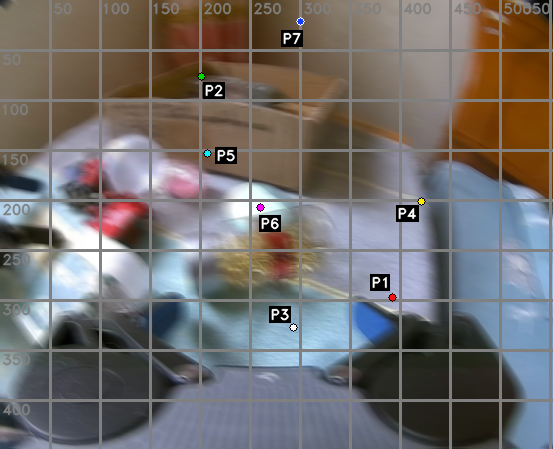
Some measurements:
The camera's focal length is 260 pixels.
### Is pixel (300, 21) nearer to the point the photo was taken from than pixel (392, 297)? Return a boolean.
False

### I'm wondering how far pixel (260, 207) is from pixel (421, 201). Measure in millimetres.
194

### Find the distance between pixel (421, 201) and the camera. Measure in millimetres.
268

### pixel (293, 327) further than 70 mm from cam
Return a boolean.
True

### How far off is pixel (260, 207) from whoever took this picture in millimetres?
201

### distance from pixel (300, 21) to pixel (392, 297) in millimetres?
904

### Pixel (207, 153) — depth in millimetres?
242

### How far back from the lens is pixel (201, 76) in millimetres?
400

